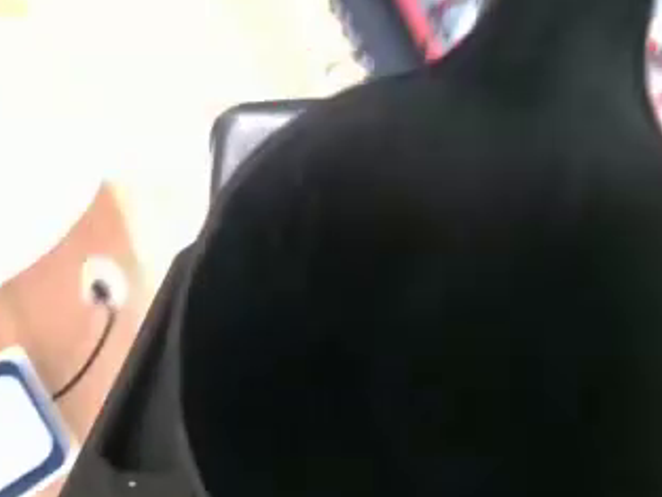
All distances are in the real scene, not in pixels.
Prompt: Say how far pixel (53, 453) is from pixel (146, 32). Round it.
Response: Straight-line distance, pixel (53, 453) to pixel (146, 32): 0.40 metres.

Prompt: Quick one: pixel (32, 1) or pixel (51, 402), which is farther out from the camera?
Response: Between pixel (51, 402) and pixel (32, 1), the more distant from the lens is pixel (32, 1).

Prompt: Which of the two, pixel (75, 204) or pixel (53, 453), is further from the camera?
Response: Looking at pixel (75, 204) and pixel (53, 453), the one further back is pixel (75, 204).

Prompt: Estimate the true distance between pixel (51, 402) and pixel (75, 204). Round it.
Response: The estimated distance from pixel (75, 204) to pixel (51, 402) is 0.18 metres.

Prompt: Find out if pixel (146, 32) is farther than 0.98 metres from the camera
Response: No

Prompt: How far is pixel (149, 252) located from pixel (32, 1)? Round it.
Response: The 3D distance between pixel (149, 252) and pixel (32, 1) comes to 0.28 metres.

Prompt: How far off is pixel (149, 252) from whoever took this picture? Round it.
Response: The camera sees pixel (149, 252) at a depth of 0.66 metres.

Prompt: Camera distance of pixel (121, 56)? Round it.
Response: The photo places pixel (121, 56) at a depth of 0.66 metres.

